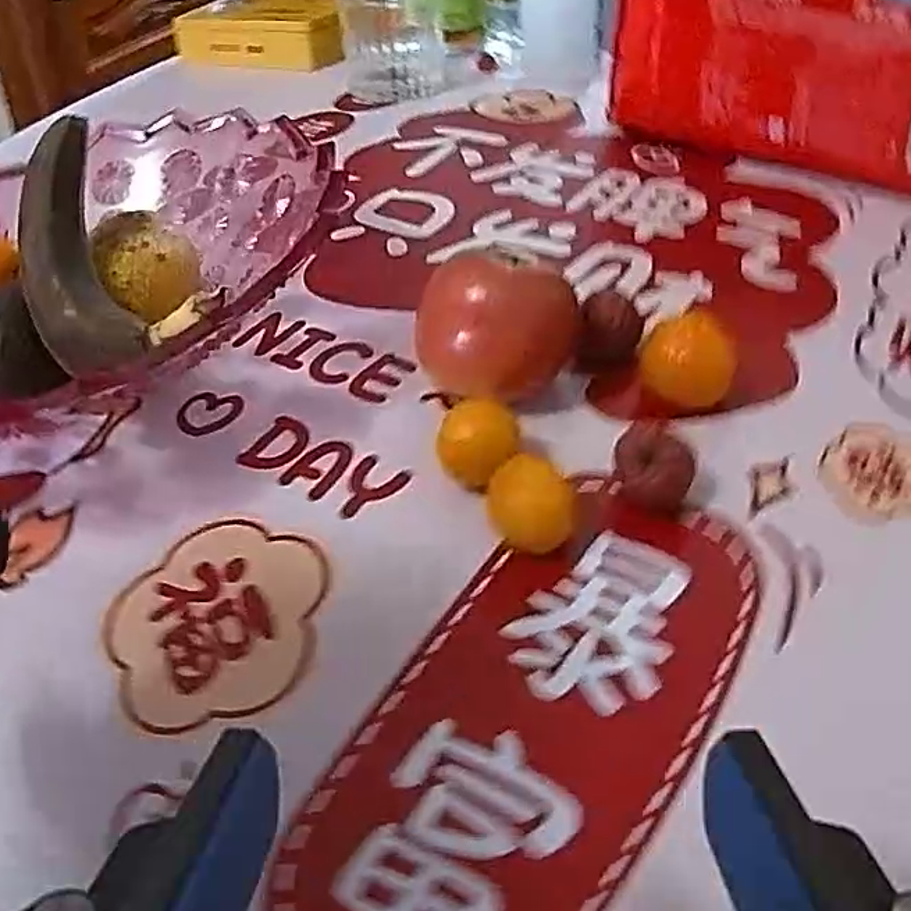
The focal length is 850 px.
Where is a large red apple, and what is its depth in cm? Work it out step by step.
Location: (498, 320)
Opposite edges: (416, 324), (579, 324)
Size in pixels = 579 − 416 = 163 px
Actual size ≈ 6.5 cm
Depth = focal length × actual size / size in pixels = 850 × 6.5 / 163 = 33.9 cm
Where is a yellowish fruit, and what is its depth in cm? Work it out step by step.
Location: (474, 440)
Opposite edges: (447, 470), (505, 407)
Size in pixels = √((505 − 447)² + (470 − 407)²) = 86 px
Actual size ≈ 3.2 cm
Depth = focal length × actual size / size in pixels = 850 × 3.2 / 86 = 31.6 cm
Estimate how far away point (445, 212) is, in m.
0.471
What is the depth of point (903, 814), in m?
0.233
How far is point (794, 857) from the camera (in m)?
0.084
